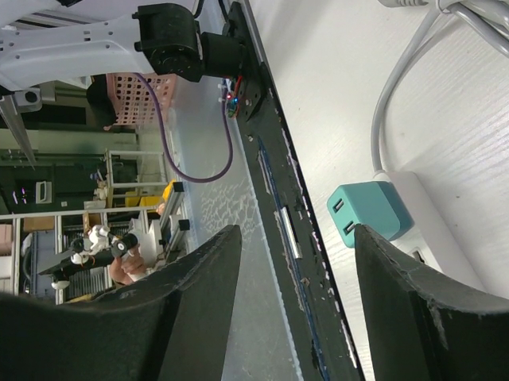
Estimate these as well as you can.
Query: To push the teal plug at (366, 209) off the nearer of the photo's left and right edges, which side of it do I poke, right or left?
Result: left
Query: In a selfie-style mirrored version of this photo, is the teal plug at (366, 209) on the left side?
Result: yes
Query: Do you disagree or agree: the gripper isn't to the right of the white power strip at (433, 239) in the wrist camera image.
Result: agree
